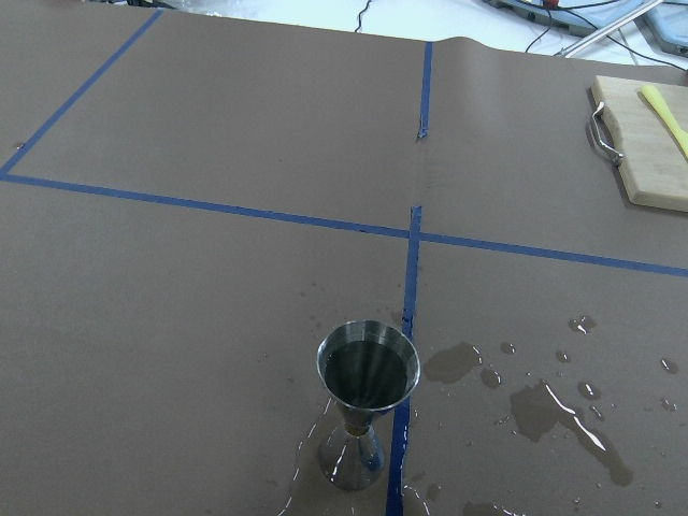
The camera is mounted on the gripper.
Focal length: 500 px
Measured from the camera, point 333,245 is 44.0 cm away.
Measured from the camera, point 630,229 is 47.3 cm away.
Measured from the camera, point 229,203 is 47.0 cm away.
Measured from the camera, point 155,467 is 30.6 cm away.
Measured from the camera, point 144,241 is 43.2 cm away.
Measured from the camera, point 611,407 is 34.8 cm away.
